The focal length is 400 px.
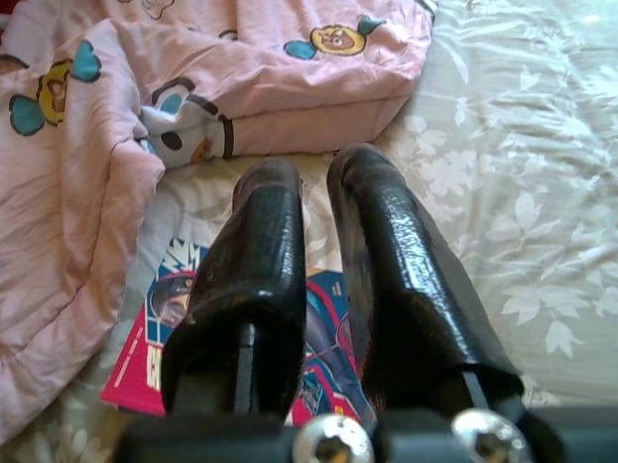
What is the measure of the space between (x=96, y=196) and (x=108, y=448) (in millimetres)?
206

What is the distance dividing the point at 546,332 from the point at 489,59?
39.4 cm

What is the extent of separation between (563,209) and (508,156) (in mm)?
85

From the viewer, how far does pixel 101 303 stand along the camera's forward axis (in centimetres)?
32.8

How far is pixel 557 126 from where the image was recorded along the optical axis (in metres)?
0.482

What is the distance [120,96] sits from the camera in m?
0.364

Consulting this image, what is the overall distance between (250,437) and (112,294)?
0.317 m

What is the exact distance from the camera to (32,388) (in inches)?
11.94

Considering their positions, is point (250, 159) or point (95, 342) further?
point (250, 159)

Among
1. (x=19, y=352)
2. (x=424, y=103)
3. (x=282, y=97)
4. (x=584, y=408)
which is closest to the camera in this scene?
(x=584, y=408)

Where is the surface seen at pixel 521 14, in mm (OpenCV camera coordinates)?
(334, -342, 612)

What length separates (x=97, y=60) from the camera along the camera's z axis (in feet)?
1.230

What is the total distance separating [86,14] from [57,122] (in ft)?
0.910

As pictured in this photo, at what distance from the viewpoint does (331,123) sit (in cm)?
43.5

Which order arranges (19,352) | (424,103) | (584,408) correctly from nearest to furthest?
1. (584,408)
2. (19,352)
3. (424,103)

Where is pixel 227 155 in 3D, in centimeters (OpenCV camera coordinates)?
(-9.3, -8.6, 44.4)

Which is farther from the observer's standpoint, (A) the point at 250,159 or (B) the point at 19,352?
(A) the point at 250,159

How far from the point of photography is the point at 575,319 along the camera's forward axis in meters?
0.352

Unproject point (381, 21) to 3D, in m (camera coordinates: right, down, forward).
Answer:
(0.103, -0.301, 0.557)

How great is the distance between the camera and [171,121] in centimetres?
40.7

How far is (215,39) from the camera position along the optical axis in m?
0.446

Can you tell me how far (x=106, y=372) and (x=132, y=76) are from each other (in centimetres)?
28.7
